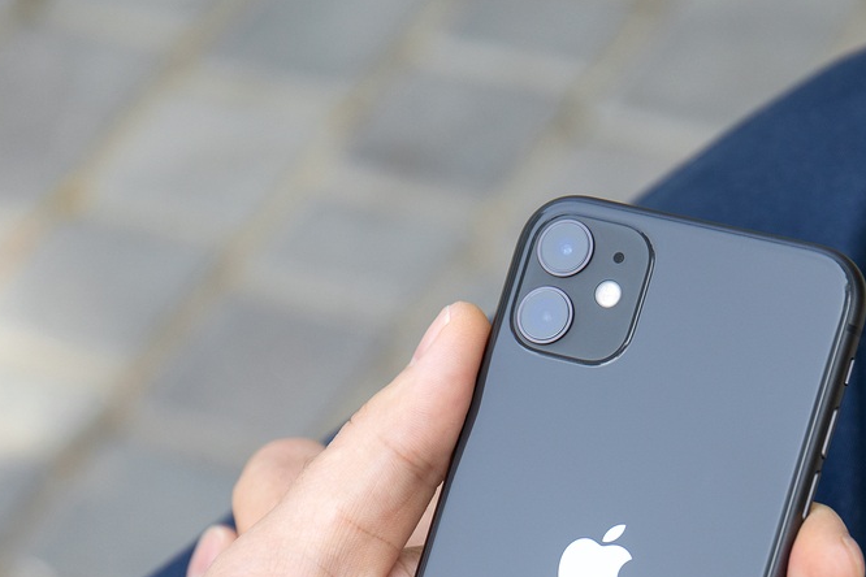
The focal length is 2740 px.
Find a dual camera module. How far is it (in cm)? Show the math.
Location: (581, 287)
Endpoints: (550, 352), (613, 224)
Apparent span = √((613 - 550)² + (352 - 224)²) = 143 px
Real span ≈ 2.8 cm
Distance = focal length × real span / apparent span = 2740 × 2.8 / 143 = 53.7 cm
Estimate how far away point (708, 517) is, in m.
0.525
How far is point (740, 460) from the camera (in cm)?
52.6
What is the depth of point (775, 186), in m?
0.598
